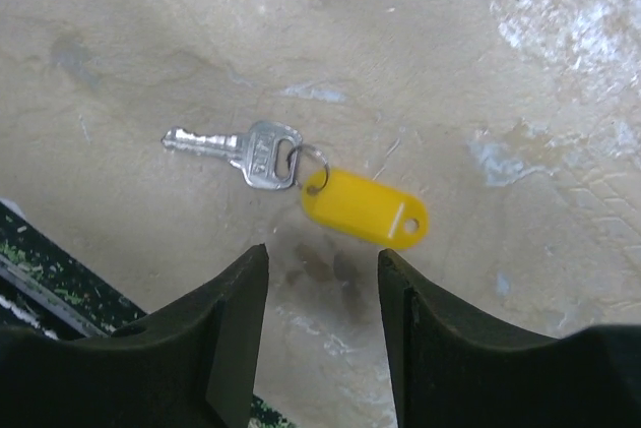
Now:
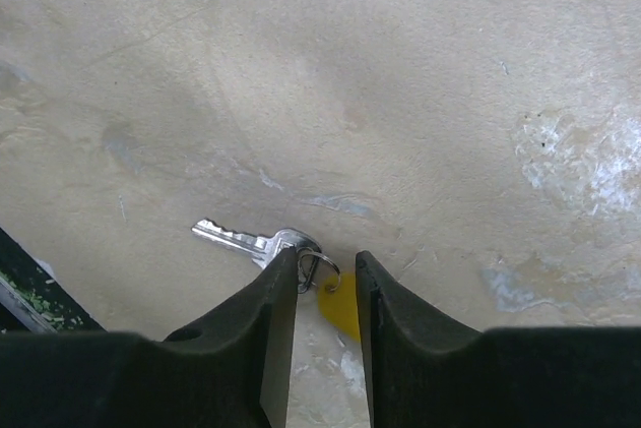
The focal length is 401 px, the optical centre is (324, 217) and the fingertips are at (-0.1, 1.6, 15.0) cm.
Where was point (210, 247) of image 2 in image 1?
[183, 157]
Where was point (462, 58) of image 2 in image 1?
out of view
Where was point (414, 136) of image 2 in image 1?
[382, 7]
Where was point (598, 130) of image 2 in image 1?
out of view
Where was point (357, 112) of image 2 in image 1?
out of view
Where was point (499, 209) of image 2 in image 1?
[479, 76]
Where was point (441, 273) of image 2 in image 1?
[426, 154]
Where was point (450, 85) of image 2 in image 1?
out of view
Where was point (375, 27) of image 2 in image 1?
out of view
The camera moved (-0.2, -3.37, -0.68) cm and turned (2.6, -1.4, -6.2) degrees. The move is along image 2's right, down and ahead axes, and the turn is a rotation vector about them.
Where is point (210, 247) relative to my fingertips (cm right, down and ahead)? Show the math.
Same point in image 1: (183, 157)
Lens distortion: small
Corrected for the turn = (183, 157) rotated by (-2.6, 1.4, 6.2) degrees = (201, 162)
Parallax in y = 162 - 247 = -85 px
Pixels from centre = 162 - 217 = -55 px
Depth = (focal length * move down - pixels from centre * move ahead) / parallax = (401 * (-3.37) - (-55) * (-0.68)) / (-85) = (-1351.37 - 37.4) / (-85) = -1388.77 / (-85) = 16.3 cm
Right of the camera = (x - centre x) * depth / focal length = (210 - 324) * 16.3 / 401 = -4.6 cm
Down from the camera = (y - centre y) * depth / focal length = (247 - 217) * 16.3 / 401 = 1.2 cm
From the fingertips = (right, down, depth) - fingertips = (-4.6, 1.2, 16.3) - (-0.1, 1.6, 15.0) = (-4.5, -0.4, 1.3) cm
Is that point where the fingertips would close? maybe
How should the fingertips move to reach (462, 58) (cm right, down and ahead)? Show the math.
Same point in image 1: out of view, so can't triangulate
Depth by eye ≈ 13.7 cm
Right of the camera = (x - centre x) * depth / focal length = (462 - 324) * 13.7 / 401 = 4.7 cm
Down from the camera = (y - centre y) * depth / focal length = (58 - 217) * 13.7 / 401 = -5.4 cm
From the fingertips = (right, down, depth) - fingertips = (4.7, -5.4, 13.7) - (-0.1, 1.6, 15.0) = (4.8, -7.0, -1.3) cm
Is that point where the fingertips would close? no
